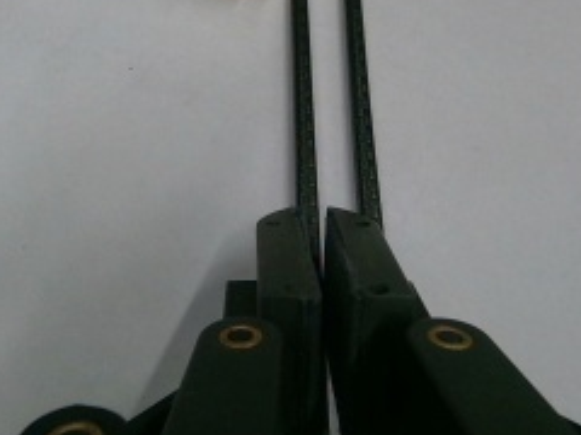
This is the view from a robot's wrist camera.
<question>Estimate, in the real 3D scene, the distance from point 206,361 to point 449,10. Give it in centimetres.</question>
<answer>12.9</answer>
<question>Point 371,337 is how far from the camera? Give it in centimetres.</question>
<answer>7.7</answer>
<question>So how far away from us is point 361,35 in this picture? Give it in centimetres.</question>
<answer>14.3</answer>
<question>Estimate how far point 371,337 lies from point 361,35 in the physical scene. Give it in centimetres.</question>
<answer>9.4</answer>
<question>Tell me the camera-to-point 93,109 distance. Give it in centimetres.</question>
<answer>12.5</answer>
